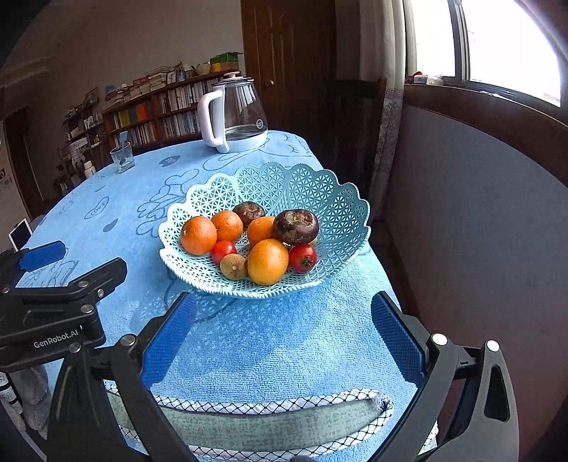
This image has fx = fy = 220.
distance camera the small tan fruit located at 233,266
Maybe 0.197 meters.
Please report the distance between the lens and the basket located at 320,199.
It's 0.272 meters away.
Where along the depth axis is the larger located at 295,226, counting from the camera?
0.195 meters.
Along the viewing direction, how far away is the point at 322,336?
It's 0.155 meters away.
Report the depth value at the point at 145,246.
Somewhere near 0.258 meters.
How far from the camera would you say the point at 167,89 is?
Looks like 1.470 meters.
